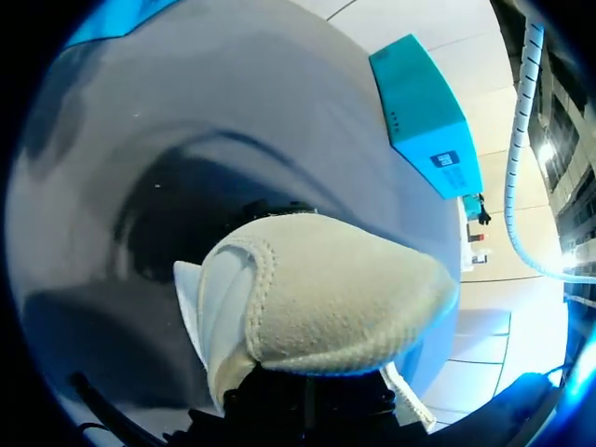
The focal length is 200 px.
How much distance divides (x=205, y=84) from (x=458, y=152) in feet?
1.266

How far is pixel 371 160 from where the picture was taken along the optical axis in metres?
0.240

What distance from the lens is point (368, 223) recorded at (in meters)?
0.217

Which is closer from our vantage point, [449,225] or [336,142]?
[336,142]

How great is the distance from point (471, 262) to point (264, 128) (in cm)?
193.6

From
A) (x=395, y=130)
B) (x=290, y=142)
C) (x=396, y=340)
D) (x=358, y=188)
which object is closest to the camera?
(x=396, y=340)

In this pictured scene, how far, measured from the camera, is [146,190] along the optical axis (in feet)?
0.286

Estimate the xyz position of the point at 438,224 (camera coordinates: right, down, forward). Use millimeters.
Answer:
(321, -11, 421)

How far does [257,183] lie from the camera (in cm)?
13.8

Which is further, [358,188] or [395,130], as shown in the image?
[395,130]

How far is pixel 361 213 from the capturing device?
0.693ft

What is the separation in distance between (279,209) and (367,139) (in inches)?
7.04

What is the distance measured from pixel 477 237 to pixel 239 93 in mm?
1953

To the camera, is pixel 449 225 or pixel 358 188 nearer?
pixel 358 188

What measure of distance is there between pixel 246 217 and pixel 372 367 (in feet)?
0.381

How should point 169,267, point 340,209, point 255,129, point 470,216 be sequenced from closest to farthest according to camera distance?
1. point 169,267
2. point 255,129
3. point 340,209
4. point 470,216

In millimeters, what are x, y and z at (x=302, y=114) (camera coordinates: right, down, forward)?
(-9, -115, 172)

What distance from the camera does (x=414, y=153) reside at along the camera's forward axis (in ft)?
0.978

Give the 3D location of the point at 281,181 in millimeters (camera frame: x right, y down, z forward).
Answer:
(-23, -38, 151)

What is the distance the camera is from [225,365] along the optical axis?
0.060 metres

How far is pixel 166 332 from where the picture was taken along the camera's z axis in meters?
0.085

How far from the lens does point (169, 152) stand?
0.097 metres

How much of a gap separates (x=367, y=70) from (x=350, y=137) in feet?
0.832
